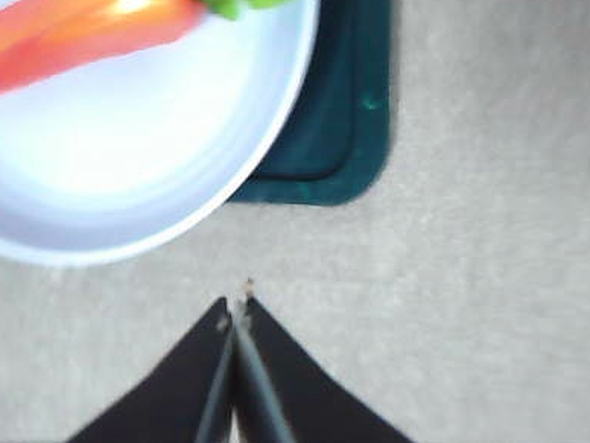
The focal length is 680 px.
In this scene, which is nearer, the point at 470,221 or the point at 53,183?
the point at 470,221

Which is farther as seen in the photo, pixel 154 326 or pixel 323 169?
pixel 154 326

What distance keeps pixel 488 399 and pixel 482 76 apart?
0.12m

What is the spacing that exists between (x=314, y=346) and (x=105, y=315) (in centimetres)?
9.0

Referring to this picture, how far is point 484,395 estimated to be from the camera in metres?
0.26

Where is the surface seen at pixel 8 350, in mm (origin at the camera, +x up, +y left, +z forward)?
(-58, 128, 302)

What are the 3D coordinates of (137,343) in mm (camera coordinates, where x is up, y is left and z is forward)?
(-51, 66, 288)

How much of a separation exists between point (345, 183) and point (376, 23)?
59mm

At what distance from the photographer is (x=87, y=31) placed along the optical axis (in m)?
0.24

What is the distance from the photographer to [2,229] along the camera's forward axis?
10.38 inches

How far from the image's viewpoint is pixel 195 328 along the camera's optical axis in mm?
114

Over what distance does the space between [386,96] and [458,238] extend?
0.189 ft

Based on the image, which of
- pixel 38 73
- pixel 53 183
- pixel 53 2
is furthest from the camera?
pixel 53 183

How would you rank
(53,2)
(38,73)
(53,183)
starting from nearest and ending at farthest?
(53,2)
(38,73)
(53,183)

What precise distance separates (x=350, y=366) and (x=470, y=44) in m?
0.13

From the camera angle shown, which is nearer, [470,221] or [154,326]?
[470,221]

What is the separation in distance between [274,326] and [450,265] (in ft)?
0.51

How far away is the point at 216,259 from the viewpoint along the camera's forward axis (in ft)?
0.91

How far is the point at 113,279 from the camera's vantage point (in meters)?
0.29

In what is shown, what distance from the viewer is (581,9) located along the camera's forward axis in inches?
9.45

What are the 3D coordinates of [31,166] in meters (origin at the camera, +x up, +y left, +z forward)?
(0.023, 0.111, 0.280)

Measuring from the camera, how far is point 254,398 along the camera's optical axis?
0.343ft

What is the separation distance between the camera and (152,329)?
286 millimetres
